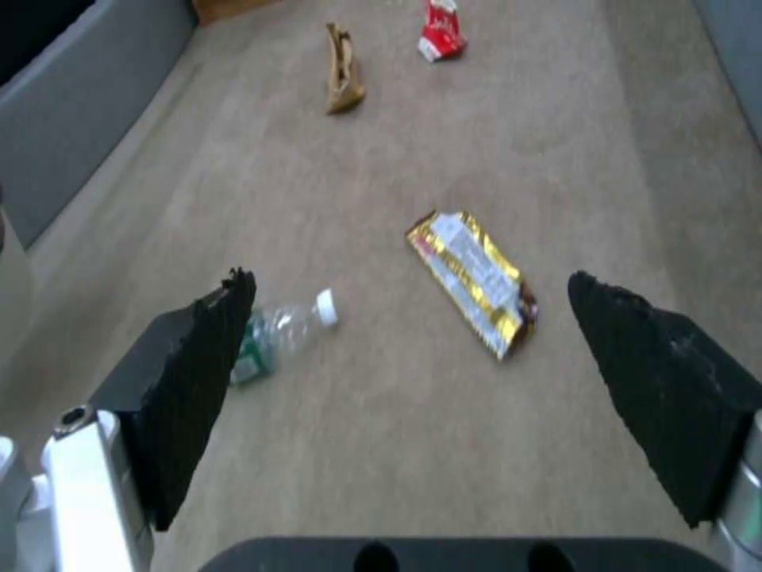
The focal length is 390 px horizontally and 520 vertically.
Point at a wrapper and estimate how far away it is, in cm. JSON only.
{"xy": [475, 282], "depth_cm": 43.7}
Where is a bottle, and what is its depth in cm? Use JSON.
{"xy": [282, 333], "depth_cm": 44.9}
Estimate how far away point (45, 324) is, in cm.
65.2
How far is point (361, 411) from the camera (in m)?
0.41
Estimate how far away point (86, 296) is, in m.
0.66
